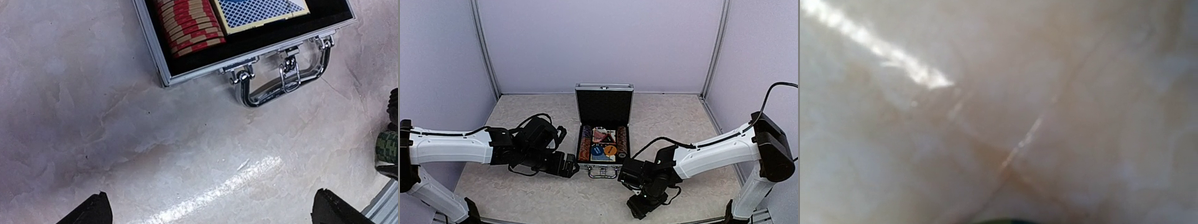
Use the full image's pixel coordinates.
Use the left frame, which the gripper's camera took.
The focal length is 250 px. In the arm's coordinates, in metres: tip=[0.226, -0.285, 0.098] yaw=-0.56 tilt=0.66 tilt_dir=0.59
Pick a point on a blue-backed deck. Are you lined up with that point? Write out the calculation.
Blue-backed deck: at (263, 7)
Going straight down, the gripper lands at: (173, 169)
Offset right in the image ≈ 0.069 m
Offset up in the image ≈ 0.128 m
Image right, in the arm's axes = (cos(yaw), sin(yaw)) = (cos(-0.56), sin(-0.56)) = (0.847, -0.531)
Image up, in the arm's axes = (-sin(yaw), cos(yaw)) = (0.531, 0.847)
Move = offset right × image right + offset up × image up = 0.069 × (0.847, -0.531) + 0.128 × (0.531, 0.847) = (0.126, 0.072) m
New position = tip + move = (0.226, -0.285) + (0.126, 0.072) = (0.352, -0.213) m
Length of the move = √(0.126² + 0.072²) = 0.145 m
Lined up (within 0.02 m)? 0.145 ≥ 0.02, so no
